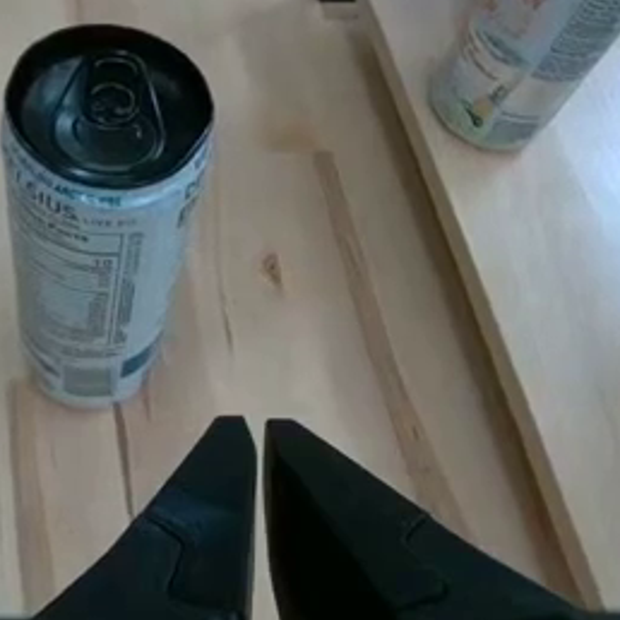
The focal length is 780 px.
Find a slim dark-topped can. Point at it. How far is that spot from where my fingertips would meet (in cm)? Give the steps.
Where the fingertips would meet: at (277, 458), depth ≈ 10.9 cm
Slim dark-topped can: at (111, 106), depth ≈ 20.4 cm
Ahead = object depth - fingertip depth = 20.4 - 10.9 = 9.5 cm
Right of the fingertips ≈ -3.4 cm
Down from the fingertips ≈ -7.5 cm
Total distance = √(ahead² + right² + down²) = √(9.5² + (-3.4)² + (-7.5)²) = 12.6 cm
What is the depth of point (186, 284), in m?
0.364
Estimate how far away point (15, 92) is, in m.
0.201
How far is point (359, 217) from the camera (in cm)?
39.7
